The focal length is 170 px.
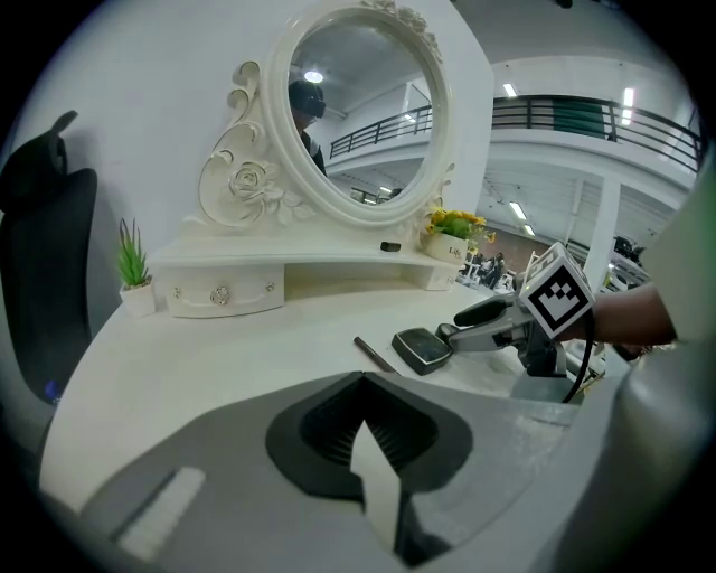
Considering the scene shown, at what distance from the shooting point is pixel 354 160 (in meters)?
4.303

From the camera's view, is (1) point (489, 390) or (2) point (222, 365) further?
(1) point (489, 390)

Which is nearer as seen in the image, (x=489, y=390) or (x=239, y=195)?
(x=489, y=390)

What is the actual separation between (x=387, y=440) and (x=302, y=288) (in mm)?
301

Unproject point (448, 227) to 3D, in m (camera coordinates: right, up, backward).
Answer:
(0.256, 0.175, -0.441)

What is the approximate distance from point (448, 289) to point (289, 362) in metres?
0.503

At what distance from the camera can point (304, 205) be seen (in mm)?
307

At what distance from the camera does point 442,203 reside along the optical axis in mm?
496

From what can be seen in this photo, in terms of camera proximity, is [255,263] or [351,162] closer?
[255,263]

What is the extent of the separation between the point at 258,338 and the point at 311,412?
0.168 meters

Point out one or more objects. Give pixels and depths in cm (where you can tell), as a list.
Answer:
- pencil (375,354): 19.5 cm
- compact (421,349): 19.8 cm
- small green plant (132,269)

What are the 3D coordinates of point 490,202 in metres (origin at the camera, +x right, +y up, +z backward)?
(3.409, 2.246, -3.465)

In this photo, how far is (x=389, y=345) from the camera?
22.7cm

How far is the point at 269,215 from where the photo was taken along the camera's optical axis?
10.88 inches

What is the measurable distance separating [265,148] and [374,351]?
36.5 centimetres

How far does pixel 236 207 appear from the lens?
23.7 cm

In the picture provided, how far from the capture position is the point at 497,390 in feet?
0.543

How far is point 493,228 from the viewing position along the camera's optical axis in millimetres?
3642
